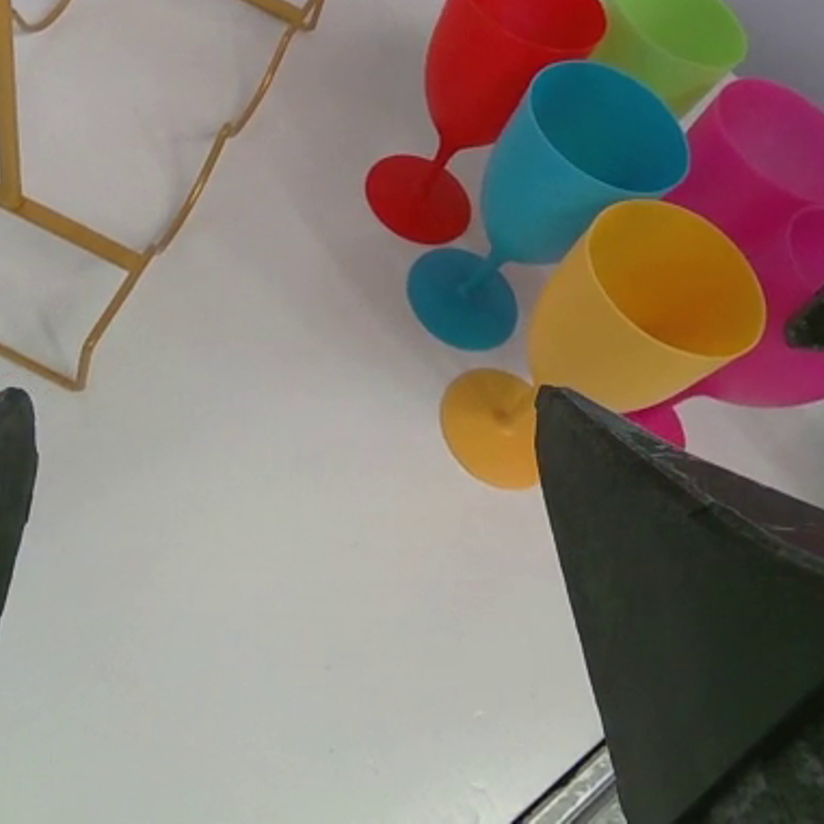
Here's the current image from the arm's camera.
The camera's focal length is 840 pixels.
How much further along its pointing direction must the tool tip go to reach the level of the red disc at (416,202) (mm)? 331 millimeters
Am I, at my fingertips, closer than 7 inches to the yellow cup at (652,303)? no
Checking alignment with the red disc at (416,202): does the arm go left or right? right
